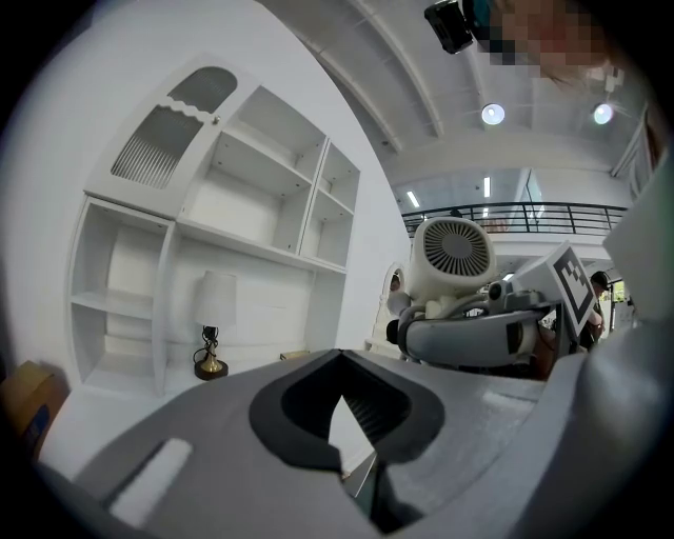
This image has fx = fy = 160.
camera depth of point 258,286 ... 703 mm.
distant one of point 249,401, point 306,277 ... Point 306,277.
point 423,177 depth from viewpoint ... 4473 mm.
